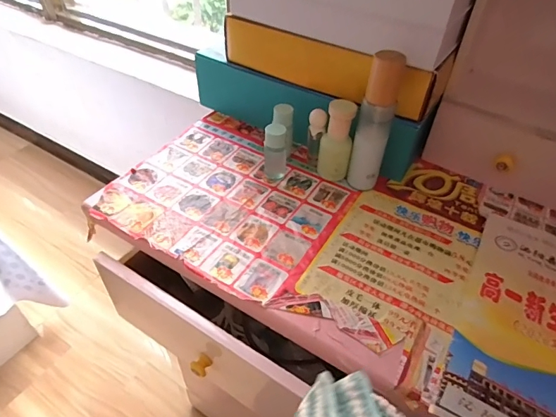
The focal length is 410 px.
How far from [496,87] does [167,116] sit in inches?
33.60

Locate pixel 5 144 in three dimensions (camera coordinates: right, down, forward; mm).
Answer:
(-1285, -300, 1931)

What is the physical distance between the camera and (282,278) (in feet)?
1.467

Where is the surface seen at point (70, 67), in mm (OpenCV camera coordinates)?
(-669, -454, 1328)

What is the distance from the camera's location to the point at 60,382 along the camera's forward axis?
1.081 m

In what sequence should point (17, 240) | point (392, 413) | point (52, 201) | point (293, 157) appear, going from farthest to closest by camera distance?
1. point (52, 201)
2. point (17, 240)
3. point (293, 157)
4. point (392, 413)

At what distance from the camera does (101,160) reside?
5.138ft

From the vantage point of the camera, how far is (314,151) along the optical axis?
0.577 meters

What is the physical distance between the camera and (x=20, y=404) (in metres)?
1.046

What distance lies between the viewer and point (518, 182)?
57.5 centimetres

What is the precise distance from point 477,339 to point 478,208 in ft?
0.671

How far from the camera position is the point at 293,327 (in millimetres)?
408

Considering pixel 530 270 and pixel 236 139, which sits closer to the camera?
pixel 530 270

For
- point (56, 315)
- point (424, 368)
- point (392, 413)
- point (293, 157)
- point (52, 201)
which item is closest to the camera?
point (392, 413)

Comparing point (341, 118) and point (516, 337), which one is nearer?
point (516, 337)

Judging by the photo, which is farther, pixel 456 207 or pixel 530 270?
pixel 456 207

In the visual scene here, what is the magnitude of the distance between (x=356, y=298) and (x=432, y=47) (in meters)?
0.290

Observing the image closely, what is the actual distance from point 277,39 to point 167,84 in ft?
2.088

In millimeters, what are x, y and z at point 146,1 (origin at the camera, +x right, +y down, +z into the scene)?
(-421, -667, 1324)

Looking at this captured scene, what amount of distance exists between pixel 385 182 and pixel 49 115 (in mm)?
1495

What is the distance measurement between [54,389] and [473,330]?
1.085 m

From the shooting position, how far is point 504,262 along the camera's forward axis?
471 millimetres

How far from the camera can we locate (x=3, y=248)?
37.49 inches
